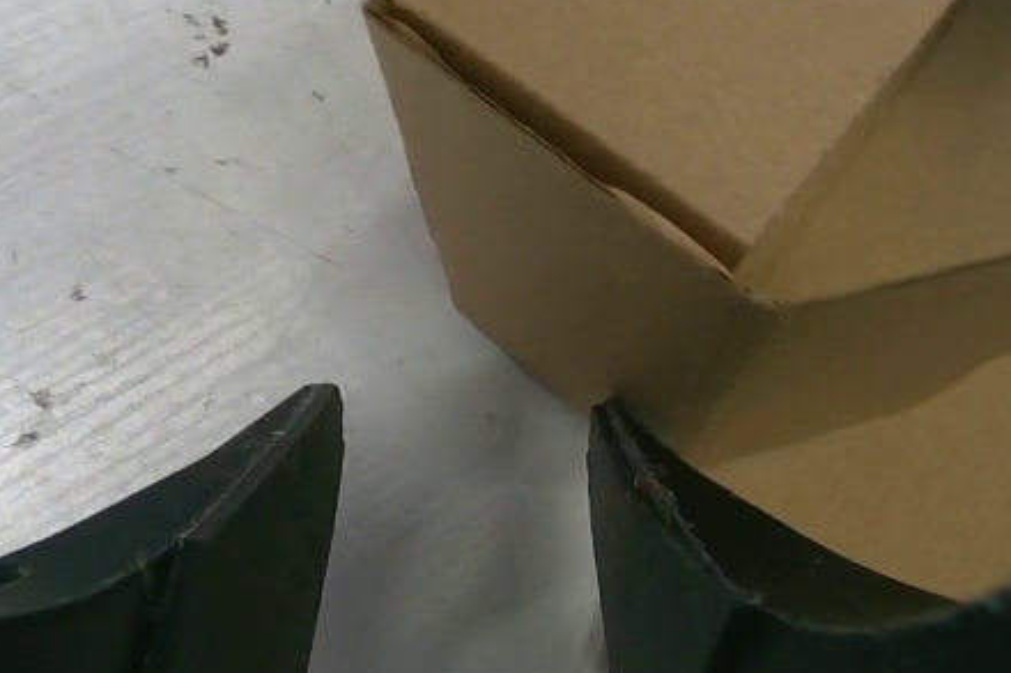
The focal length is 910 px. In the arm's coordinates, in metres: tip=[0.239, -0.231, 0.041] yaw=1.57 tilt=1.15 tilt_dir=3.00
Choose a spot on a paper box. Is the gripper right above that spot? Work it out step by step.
Paper box: pixel (814, 157)
Going straight down, the gripper lands at: (426, 431)
Gap right in the image: about 0.015 m
Gap up in the image: about 0.016 m
Image right, in the arm's axes = (cos(yaw), sin(yaw)) = (cos(1.57), sin(1.57)) = (0.001, 1.000)
Image up, in the arm's axes = (-sin(yaw), cos(yaw)) = (-1.000, 0.001)
Move = gap right * image right + gap up * image up = 0.015 * (0.001, 1.000) + 0.016 * (-1.000, 0.001) = (-0.016, 0.015) m
New position = tip + move = (0.239, -0.231) + (-0.016, 0.015) = (0.223, -0.216) m
Length of the move = sqrt((-0.016)^2 + 0.015^2) = 0.022 m
Lined up (within 0.02 m)? 0.022 >= 0.02, so no
